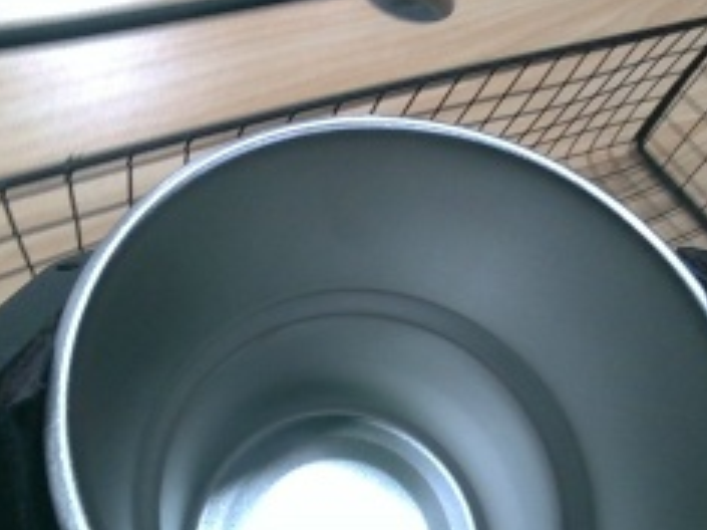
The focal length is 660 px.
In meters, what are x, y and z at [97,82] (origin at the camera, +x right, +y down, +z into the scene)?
(-0.103, -0.073, 0.266)

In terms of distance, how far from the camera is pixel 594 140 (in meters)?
0.298

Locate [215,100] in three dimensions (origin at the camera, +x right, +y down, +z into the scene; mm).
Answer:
(-57, -67, 273)

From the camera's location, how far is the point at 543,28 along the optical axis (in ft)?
1.137

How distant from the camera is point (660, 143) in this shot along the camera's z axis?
0.308 metres

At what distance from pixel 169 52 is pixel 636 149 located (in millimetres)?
213

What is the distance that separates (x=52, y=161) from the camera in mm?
240

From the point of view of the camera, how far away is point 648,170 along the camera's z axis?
29.4 cm

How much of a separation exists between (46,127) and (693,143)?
11.25 inches

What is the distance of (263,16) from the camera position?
309 mm

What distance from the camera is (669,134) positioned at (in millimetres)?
314

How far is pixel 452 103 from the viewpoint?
297 millimetres
